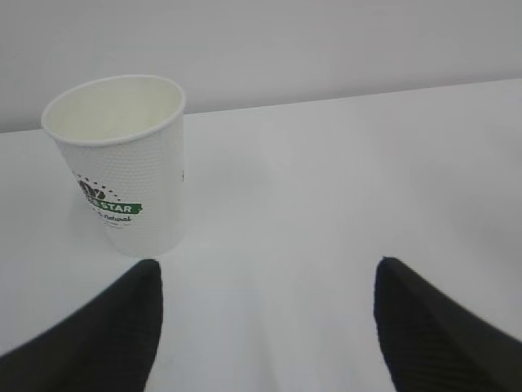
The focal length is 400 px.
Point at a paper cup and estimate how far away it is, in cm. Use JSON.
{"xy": [123, 163], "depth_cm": 23.9}
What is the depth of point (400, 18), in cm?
47.9
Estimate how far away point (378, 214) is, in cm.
34.0
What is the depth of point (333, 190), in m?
0.366
